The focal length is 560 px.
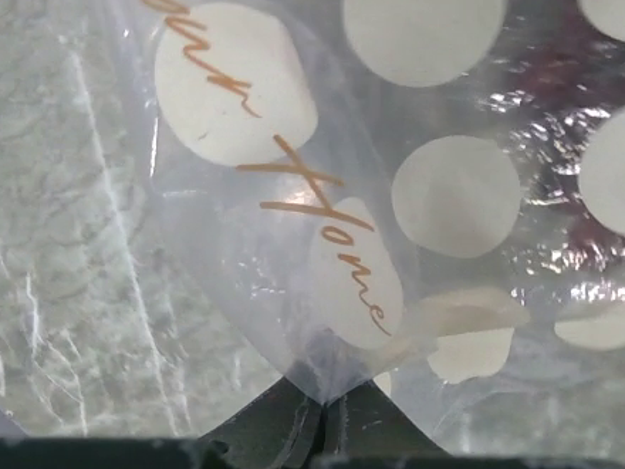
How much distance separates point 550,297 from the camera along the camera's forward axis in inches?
7.43

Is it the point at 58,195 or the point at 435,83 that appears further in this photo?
the point at 58,195

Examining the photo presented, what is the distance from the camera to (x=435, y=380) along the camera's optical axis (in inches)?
9.76

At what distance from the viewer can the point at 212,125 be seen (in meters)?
0.18

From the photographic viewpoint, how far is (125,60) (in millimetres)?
191

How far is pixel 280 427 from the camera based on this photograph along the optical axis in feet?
0.28

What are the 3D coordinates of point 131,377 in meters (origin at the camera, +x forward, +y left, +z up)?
(0.254, 0.082, -0.065)

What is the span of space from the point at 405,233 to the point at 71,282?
139 mm

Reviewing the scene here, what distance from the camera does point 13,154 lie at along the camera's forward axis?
21.1 centimetres

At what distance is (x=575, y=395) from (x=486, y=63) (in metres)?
0.17

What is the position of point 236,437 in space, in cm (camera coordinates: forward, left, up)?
(7.9, 1.1, -2.9)

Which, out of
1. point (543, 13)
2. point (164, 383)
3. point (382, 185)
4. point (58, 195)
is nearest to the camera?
point (543, 13)

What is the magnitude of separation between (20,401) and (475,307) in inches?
8.33

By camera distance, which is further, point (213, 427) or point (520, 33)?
point (213, 427)

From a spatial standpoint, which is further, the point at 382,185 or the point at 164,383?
the point at 164,383

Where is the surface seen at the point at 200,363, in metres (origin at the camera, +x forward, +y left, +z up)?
(0.249, 0.049, -0.058)

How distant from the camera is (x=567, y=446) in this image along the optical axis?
0.26 meters

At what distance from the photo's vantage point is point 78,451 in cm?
3.4

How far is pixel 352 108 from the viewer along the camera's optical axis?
17.9cm

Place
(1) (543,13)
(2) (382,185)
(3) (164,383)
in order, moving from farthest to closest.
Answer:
(3) (164,383)
(2) (382,185)
(1) (543,13)

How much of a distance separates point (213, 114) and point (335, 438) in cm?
12.3

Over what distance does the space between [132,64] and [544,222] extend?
0.473ft

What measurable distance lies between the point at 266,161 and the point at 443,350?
0.09m
